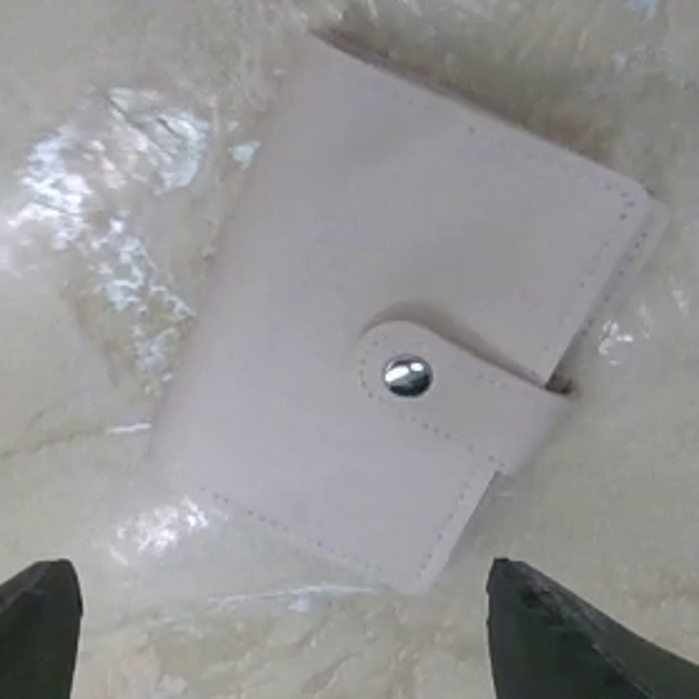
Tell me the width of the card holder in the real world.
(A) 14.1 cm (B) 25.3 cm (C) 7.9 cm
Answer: (C)
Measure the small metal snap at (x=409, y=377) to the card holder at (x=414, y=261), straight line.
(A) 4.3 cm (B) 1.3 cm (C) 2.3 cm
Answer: (C)
